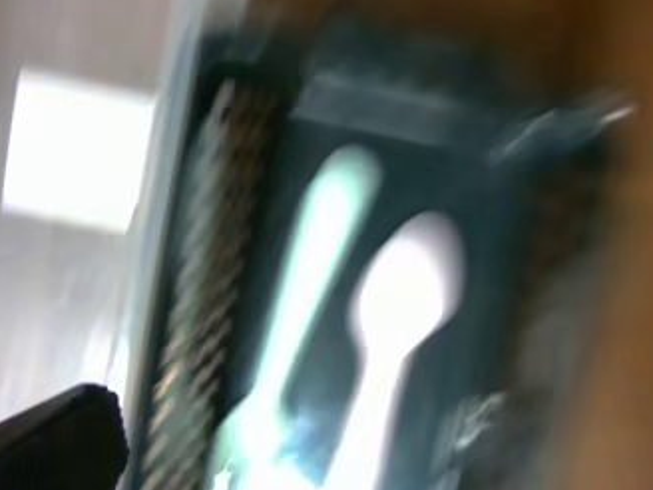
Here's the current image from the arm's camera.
1. whats the distance to the slim white plastic spoon at (411, 283) from the gripper fingers
Measure in centimeters. Just the number.
18.1
